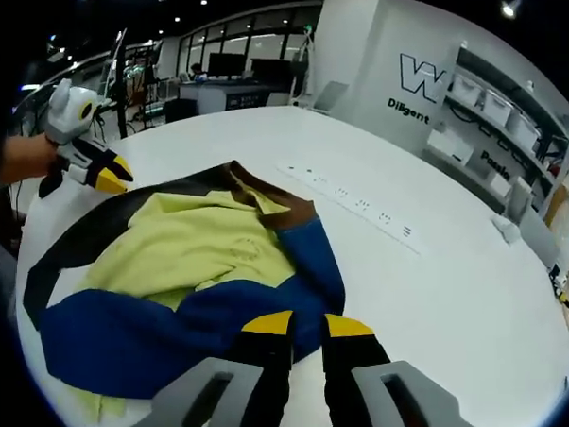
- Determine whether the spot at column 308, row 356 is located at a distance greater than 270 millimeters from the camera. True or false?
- False.
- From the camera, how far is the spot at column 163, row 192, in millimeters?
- It's about 254 millimeters away.
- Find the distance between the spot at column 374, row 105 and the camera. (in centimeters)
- The camera is 200 centimeters from the spot at column 374, row 105.
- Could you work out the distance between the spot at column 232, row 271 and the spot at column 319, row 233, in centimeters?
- My estimate is 9 centimeters.
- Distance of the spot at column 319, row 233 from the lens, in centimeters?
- The spot at column 319, row 233 sits about 19 centimeters away.
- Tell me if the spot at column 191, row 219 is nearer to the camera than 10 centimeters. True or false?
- False.
